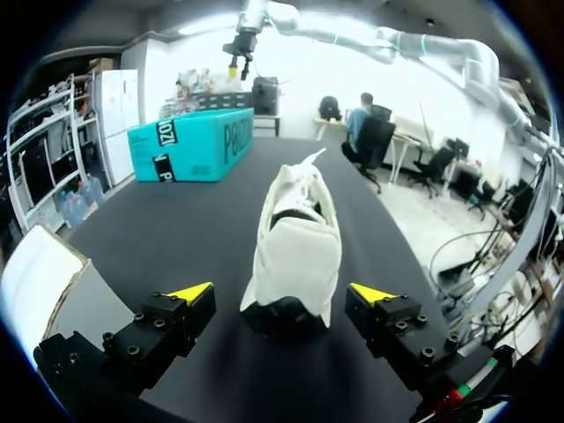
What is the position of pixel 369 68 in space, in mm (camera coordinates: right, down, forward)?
(1479, -2548, 2160)

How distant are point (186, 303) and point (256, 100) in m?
2.848

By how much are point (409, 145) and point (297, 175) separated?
12.297ft

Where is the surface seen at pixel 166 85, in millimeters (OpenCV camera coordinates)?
(-2231, -2535, 2364)

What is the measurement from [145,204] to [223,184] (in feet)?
0.616

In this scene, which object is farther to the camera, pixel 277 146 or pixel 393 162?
pixel 393 162

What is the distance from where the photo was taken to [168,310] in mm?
60

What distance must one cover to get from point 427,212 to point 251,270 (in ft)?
8.742

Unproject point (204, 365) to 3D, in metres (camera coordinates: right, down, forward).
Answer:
(-0.072, 0.135, 0.117)

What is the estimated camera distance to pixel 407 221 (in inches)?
68.70

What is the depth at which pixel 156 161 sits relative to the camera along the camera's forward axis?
1.245 ft

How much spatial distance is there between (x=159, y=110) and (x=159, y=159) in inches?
136.63

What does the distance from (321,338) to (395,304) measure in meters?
0.114

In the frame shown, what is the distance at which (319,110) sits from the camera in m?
2.648

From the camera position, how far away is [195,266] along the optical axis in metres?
0.215

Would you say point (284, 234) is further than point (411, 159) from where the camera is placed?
No

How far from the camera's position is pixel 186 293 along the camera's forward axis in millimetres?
83

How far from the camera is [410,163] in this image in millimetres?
2999

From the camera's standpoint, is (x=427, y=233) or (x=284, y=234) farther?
(x=427, y=233)

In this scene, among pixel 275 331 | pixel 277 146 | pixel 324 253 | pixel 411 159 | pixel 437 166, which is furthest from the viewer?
pixel 411 159

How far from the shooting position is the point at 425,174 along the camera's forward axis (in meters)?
2.430

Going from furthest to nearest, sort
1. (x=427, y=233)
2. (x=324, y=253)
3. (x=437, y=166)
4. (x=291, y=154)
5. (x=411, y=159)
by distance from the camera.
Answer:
(x=411, y=159)
(x=437, y=166)
(x=427, y=233)
(x=291, y=154)
(x=324, y=253)

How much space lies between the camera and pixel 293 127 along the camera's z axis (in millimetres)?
2898
